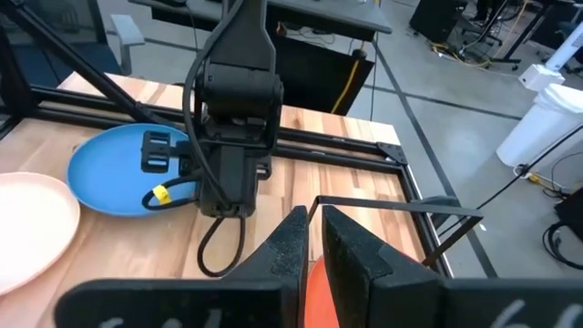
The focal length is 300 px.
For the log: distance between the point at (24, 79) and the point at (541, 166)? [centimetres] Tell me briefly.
Looks like 318.4 centimetres.
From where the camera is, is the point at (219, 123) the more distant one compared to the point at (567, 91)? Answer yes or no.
No
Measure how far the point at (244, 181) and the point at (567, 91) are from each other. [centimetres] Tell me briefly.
Close to 291.3 centimetres.
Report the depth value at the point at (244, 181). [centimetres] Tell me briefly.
Roughly 29.0 centimetres.
